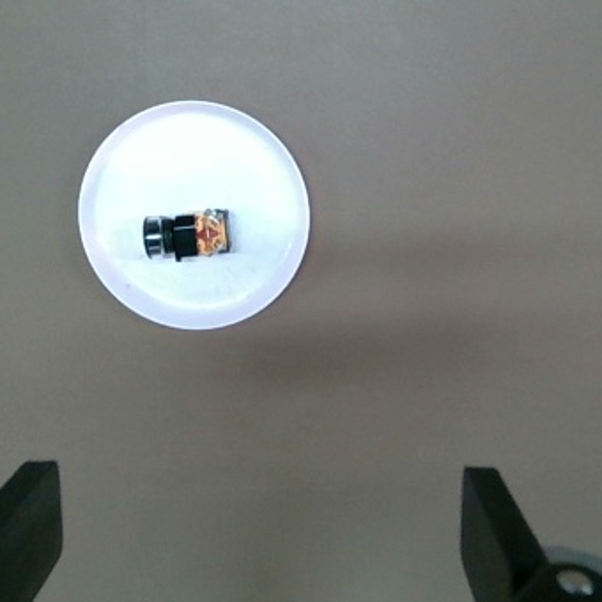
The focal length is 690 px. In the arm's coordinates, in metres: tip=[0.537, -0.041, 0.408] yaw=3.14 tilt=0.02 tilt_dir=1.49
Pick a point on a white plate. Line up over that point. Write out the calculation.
White plate: at (185, 156)
Going straight down, the gripper lands at: (295, 241)
Offset right in the picture ≈ -0.088 m
Offset up in the picture ≈ 0.070 m
Picture right, in the arm's axes = (cos(yaw), sin(yaw)) = (cos(3.14), sin(3.14)) = (-1.000, 0.002)
Picture up, in the arm's axes = (-sin(yaw), cos(yaw)) = (-0.002, -1.000)
Move = offset right × picture right + offset up × picture up = -0.088 × (-1.000, 0.002) + 0.070 × (-0.002, -1.000) = (0.088, -0.070) m
Target = tip + move = (0.537, -0.041) + (0.088, -0.070) = (0.625, -0.111) m
Length of the move = √(0.088² + (-0.070)²) = 0.112 m
Lined up before the move (within 0.02 m)? 0.112 ≥ 0.02, so no
